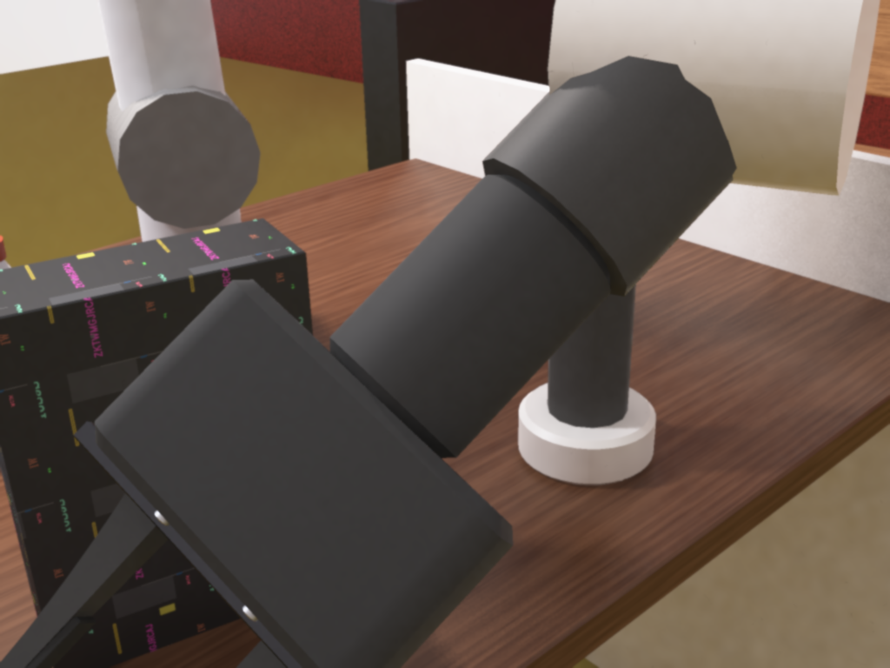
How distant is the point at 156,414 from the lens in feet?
0.885

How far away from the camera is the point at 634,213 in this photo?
0.272 meters

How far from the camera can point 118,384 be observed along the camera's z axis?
1.636ft

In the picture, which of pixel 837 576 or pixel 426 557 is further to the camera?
pixel 837 576

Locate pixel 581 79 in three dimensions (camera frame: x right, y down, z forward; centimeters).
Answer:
(3.7, -6.8, 28.2)

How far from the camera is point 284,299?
526 mm

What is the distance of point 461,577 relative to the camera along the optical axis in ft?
0.837

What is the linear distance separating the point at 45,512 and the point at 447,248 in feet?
1.046

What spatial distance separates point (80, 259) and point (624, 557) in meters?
0.354

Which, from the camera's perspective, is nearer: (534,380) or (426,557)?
(426,557)

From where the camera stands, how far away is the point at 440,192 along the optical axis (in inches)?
49.30

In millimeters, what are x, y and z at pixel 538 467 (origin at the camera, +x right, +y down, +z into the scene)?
(63, 90, 710)

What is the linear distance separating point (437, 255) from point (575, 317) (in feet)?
0.134

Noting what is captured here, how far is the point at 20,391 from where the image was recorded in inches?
18.75

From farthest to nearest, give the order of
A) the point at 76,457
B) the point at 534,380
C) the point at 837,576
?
1. the point at 837,576
2. the point at 534,380
3. the point at 76,457

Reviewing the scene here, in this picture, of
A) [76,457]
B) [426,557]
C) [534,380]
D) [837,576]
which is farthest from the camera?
[837,576]

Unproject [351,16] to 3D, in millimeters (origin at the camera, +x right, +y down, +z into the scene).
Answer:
(-402, -1368, 4516)

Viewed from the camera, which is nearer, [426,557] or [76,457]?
[426,557]

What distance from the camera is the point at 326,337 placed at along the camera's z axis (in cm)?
90.8

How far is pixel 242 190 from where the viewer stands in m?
0.779

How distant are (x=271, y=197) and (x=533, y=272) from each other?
3061 mm

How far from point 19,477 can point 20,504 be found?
15 millimetres

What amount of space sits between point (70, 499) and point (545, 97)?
335 millimetres
